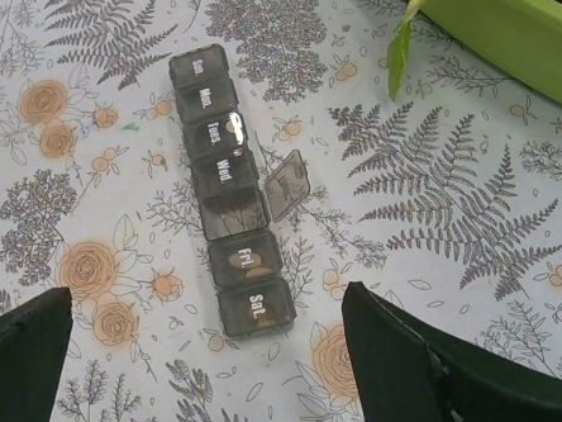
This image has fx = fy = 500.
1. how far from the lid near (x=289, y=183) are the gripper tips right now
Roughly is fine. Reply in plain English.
136 mm, roughly.
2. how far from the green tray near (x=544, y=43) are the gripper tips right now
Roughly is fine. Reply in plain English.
241 mm, roughly.
